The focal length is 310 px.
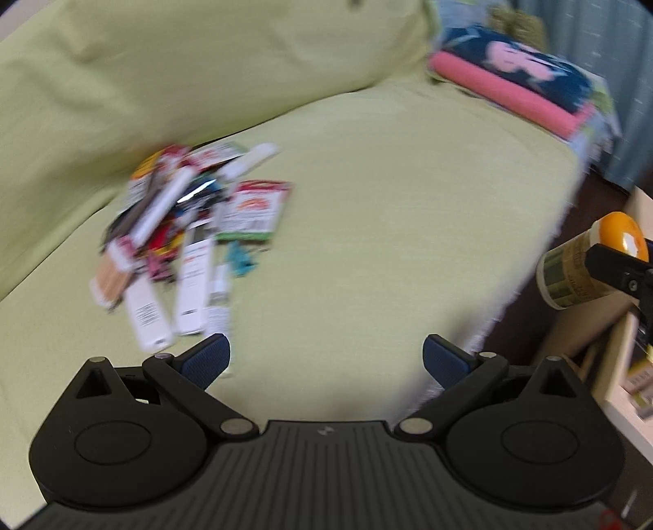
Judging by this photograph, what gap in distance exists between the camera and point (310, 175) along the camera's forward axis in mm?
441

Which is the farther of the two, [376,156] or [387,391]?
[376,156]

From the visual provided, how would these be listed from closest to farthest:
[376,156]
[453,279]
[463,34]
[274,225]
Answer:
[453,279]
[274,225]
[376,156]
[463,34]

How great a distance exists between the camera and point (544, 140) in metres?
0.564

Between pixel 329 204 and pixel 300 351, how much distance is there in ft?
0.656

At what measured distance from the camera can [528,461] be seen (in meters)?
0.041

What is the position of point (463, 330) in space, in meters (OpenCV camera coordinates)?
(0.144, 0.067, 0.299)

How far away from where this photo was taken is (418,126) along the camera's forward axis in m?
0.541

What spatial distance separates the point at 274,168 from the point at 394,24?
58.1cm

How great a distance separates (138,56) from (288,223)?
42.3 centimetres

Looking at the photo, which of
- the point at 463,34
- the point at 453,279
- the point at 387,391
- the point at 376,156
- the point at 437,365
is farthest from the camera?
the point at 463,34

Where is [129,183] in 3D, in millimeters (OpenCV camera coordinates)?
(-395, -168, 504)

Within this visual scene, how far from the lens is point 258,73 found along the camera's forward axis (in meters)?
0.516

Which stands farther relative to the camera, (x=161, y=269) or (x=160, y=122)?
(x=160, y=122)

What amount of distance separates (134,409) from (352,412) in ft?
0.719

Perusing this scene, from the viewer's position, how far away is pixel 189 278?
337 millimetres

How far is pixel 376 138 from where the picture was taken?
505 millimetres

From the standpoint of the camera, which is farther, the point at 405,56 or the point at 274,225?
the point at 405,56

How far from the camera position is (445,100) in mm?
658

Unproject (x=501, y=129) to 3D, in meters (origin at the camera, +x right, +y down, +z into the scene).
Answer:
(0.390, -0.312, 0.556)

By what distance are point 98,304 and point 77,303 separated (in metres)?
0.047

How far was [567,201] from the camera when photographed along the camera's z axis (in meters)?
0.479

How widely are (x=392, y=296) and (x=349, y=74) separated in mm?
608
